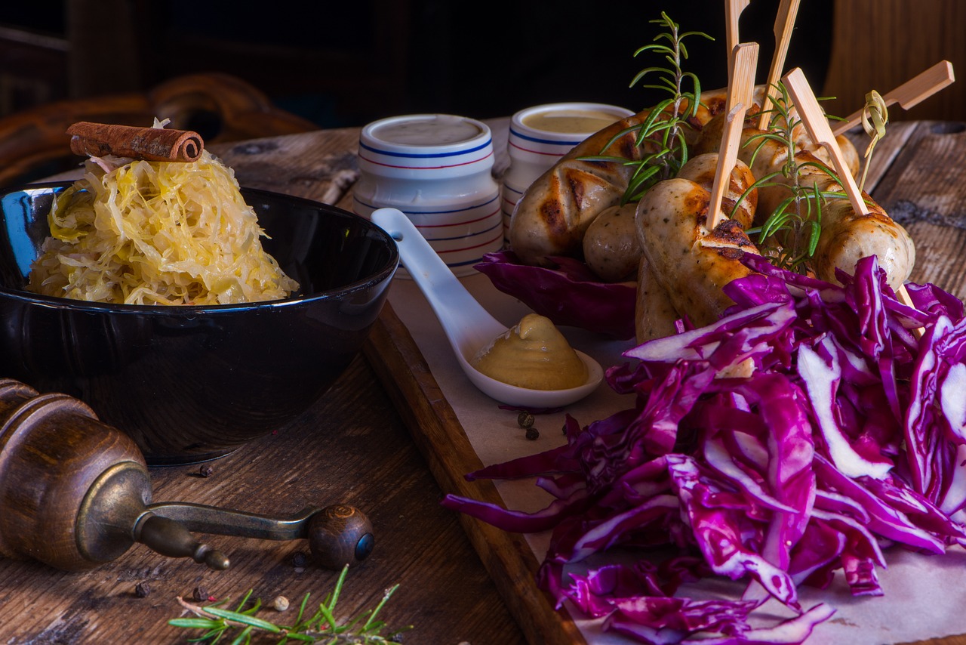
Q: What distance separates the grilled sausage located at 580,189 from the camera?
(A) 127.7 centimetres (B) 42.5 centimetres (C) 221.3 centimetres (D) 73.7 centimetres
A: (D) 73.7 centimetres
Q: Could you estimate how far the white ceramic spoon is from the camera?
(A) 504.1 centimetres (B) 72.3 centimetres (C) 263.9 centimetres (D) 138.1 centimetres
A: (B) 72.3 centimetres
Q: Am I right that the wooden skewer located at 834,151 is closer to the camera than the striped ceramic jar located at 434,182, or not?
(A) No (B) Yes
A: (B) Yes
Q: What depth does the camera see the spot at pixel 666,476 at?
(A) 56.6 centimetres (B) 32.7 centimetres (C) 98.1 centimetres
A: (A) 56.6 centimetres
Q: Range to the rosemary sprig located at 662,114?
(A) 15.3 centimetres (B) 33.7 centimetres (C) 74.1 centimetres
A: (C) 74.1 centimetres
Q: how far is the white ceramic spoon located at 469,318 from the wooden skewer located at 834,151 in real life
(A) 4.3 centimetres (B) 19.3 centimetres (C) 9.1 centimetres
A: (B) 19.3 centimetres
